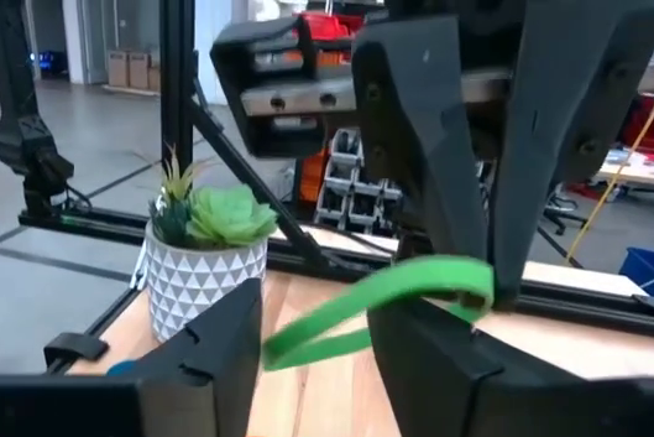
Operator: How far forward along the gripper's pointing direction does the white pot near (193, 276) sit relative to the gripper's fingertips?
[A] 2.2 inches
[B] 9.5 inches
[C] 20.1 inches
[D] 4.5 inches
Robot: B
Operator: Tell me which way, left or right, the TCP should go for the white pot.
[A] right
[B] left
Robot: B
